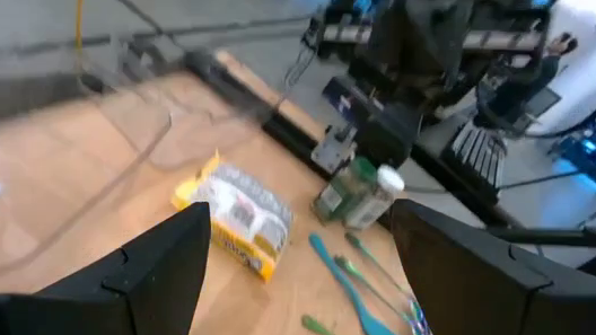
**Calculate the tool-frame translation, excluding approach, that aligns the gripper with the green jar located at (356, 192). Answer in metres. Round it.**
The gripper should go 0.11 m right and 0.18 m down.

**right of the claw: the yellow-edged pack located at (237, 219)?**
no

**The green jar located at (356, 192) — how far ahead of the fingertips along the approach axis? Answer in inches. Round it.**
Roughly 14 in ahead of the tips.

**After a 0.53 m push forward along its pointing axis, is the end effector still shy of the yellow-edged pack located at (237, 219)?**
no

